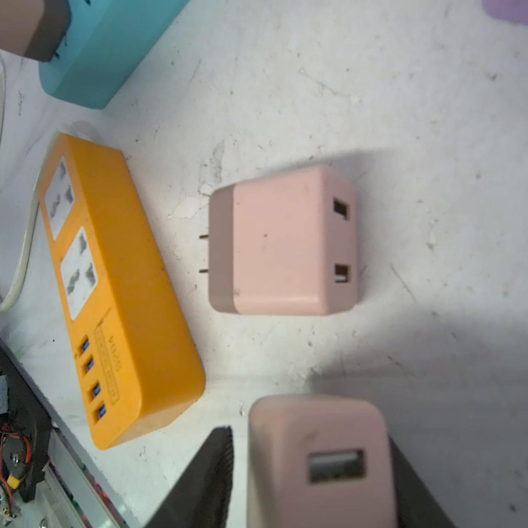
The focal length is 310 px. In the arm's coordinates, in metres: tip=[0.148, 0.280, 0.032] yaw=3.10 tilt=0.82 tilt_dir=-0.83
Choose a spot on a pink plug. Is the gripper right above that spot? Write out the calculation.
Pink plug: at (320, 474)
Where the gripper would land: (291, 440)
Error right in the picture: about 0.023 m
Error up in the picture: about 0.008 m (measured in the arm's xy plane; from this camera angle, the point appears below the landing spot)
Picture right, in the arm's axes = (cos(yaw), sin(yaw)) = (cos(3.10), sin(3.10)) = (-0.999, 0.042)
Picture up, in the arm's axes = (-sin(yaw), cos(yaw)) = (-0.042, -0.999)
Move = error right * picture right + error up * picture up = 0.023 * (-0.999, 0.042) + 0.008 * (-0.042, -0.999) = (-0.023, -0.007) m
Goal = tip + move = (0.148, 0.280) + (-0.023, -0.007) = (0.125, 0.273) m
Distance to move = sqrt((-0.023)^2 + (-0.007)^2) = 0.024 m
Lined up (within 0.02 m)? 0.024 >= 0.02, so no
